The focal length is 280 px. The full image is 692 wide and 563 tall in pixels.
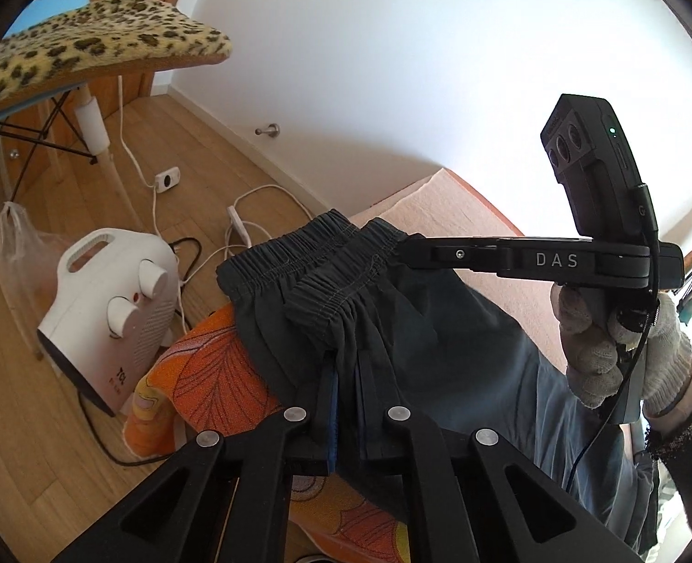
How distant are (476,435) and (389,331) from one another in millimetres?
82

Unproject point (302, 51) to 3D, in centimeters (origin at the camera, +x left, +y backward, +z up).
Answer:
(12.1, -58.4, 63.6)

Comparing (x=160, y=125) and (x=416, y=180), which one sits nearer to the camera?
(x=416, y=180)

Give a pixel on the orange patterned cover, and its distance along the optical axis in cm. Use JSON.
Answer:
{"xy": [204, 375], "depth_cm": 11.1}

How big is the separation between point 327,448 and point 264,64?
94.6 centimetres

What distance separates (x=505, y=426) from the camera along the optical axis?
151mm

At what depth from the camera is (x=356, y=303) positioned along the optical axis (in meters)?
0.135

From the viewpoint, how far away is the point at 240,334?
0.407 feet

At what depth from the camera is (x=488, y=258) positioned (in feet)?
0.341

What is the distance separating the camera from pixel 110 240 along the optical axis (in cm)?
23.0

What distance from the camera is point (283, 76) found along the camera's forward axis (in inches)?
25.44

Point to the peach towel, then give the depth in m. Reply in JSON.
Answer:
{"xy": [462, 200], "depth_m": 0.421}

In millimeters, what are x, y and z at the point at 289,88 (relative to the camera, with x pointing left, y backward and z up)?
(159, -657, 547)

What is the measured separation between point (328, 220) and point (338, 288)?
0.190 feet

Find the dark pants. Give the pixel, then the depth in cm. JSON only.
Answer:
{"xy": [397, 329], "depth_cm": 14.6}

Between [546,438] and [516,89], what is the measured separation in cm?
61.4

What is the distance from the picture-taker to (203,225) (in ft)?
1.919

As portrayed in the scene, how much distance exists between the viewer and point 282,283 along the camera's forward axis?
13.7 cm

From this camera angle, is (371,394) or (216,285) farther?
(216,285)

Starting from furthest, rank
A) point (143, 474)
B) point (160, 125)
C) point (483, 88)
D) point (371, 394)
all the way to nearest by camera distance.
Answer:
point (160, 125), point (483, 88), point (143, 474), point (371, 394)
